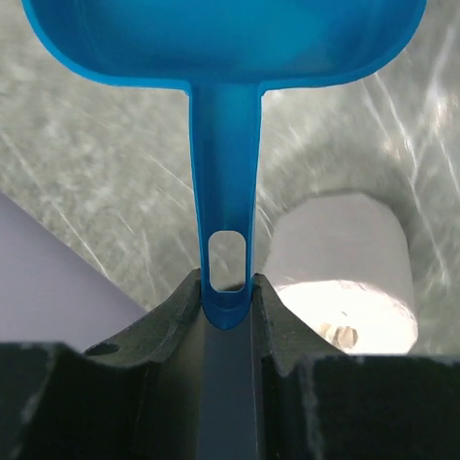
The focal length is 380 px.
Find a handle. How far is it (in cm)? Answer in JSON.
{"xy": [225, 111], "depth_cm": 10.5}
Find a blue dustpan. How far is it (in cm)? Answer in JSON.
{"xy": [225, 52], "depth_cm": 11.9}
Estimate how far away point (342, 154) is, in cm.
29.7
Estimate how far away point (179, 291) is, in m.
0.12
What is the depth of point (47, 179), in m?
0.41
